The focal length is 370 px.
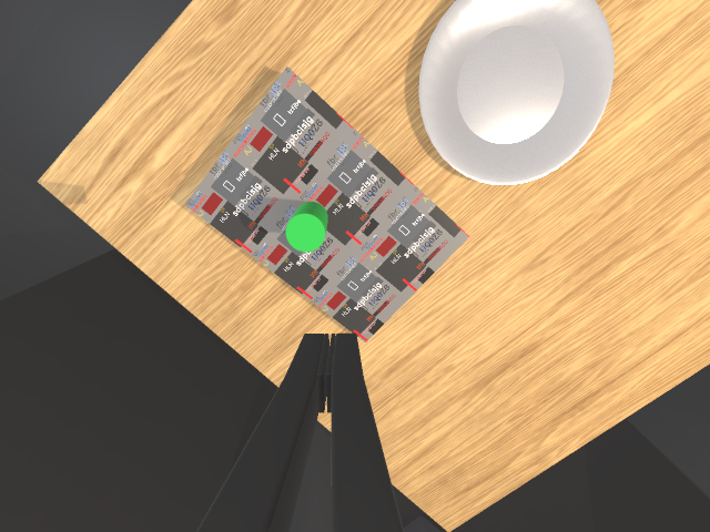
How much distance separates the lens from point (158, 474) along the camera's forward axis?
598 mm

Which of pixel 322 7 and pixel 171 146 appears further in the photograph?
pixel 171 146

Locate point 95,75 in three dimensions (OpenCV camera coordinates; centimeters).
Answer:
(-77.9, -57.2, 110.7)

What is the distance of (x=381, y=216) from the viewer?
0.363 meters

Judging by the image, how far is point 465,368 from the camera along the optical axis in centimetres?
45.8

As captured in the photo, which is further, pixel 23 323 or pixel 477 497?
pixel 23 323

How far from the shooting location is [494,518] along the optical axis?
173.9 cm

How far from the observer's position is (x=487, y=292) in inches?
16.81

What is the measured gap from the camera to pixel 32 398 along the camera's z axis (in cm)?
53.1

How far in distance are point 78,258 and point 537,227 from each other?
57.24 inches

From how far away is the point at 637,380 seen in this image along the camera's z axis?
47.3 cm

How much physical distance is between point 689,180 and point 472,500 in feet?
1.600

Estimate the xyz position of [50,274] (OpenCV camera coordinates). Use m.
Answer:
(-1.069, 0.029, 1.292)

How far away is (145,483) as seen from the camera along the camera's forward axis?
57.4 cm

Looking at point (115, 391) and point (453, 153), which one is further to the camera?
point (115, 391)

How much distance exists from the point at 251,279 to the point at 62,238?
1.224 m

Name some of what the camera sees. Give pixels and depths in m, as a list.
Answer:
- plate (515,85): 0.356 m
- cylinder (307,227): 0.297 m
- book (354,194): 0.356 m

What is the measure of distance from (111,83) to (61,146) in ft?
0.866
